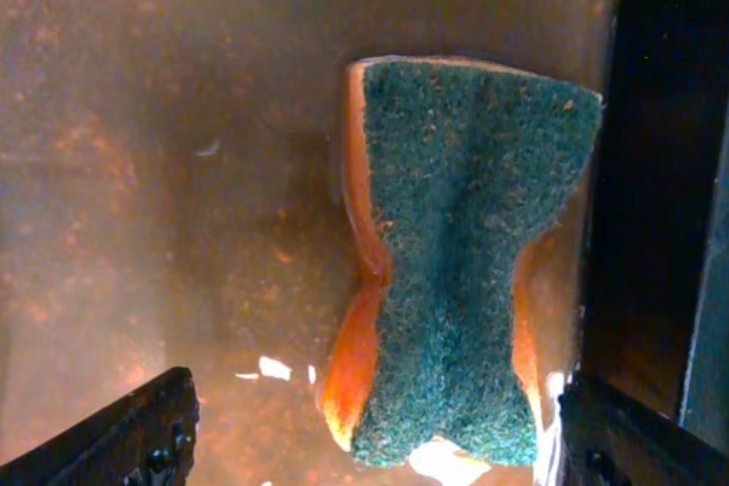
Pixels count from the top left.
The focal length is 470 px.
Given the wrist camera frame, should the end effector be moved up or down to point directly at the sponge located at (462, 258)?
[A] up
[B] down

A

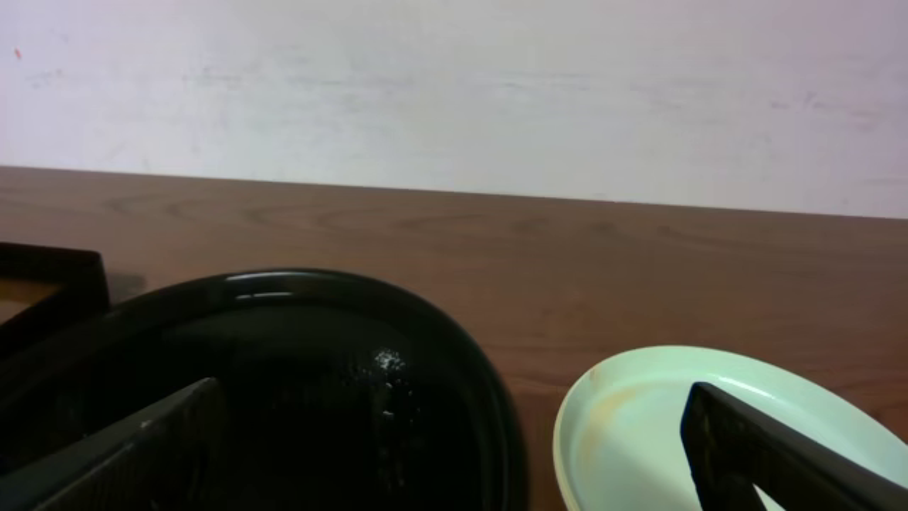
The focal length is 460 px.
Given the wrist camera frame, should the end effector be moved up or down to point directly at the plate located at (651, 426)?
[A] up
[B] down

B

